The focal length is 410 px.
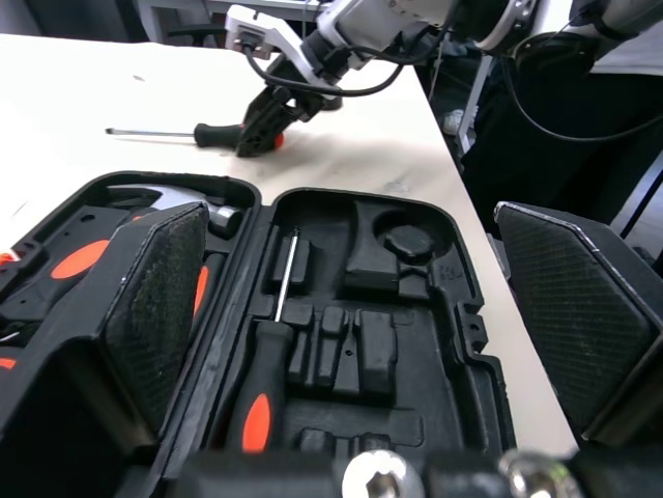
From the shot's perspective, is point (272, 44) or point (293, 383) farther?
point (272, 44)

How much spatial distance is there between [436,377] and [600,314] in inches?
7.14

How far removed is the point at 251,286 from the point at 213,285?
0.074ft

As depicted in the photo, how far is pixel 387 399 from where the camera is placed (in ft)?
0.697

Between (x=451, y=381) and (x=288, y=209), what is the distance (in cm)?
16.7

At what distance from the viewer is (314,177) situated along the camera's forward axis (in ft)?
1.290

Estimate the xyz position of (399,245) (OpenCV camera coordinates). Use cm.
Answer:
(4.9, -0.2, 29.8)

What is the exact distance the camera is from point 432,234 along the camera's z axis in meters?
0.311

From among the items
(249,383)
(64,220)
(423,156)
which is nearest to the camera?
(249,383)

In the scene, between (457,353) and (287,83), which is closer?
(457,353)

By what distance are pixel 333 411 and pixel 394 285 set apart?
9.0 cm

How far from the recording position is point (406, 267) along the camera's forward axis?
0.918 ft

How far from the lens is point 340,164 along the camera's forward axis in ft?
1.375

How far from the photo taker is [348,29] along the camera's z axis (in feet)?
1.132

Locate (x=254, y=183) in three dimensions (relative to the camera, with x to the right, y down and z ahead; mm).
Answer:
(-73, -60, 381)

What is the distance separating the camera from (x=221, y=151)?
0.422m

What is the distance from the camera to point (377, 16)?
33.6cm

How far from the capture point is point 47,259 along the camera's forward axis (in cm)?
24.7

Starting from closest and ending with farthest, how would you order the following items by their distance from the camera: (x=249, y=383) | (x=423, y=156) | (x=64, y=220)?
(x=249, y=383), (x=64, y=220), (x=423, y=156)

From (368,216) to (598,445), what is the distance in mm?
249

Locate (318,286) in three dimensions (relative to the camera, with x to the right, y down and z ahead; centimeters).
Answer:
(-0.9, 2.6, 27.4)

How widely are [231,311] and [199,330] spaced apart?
21 millimetres

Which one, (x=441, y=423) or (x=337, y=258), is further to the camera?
(x=337, y=258)
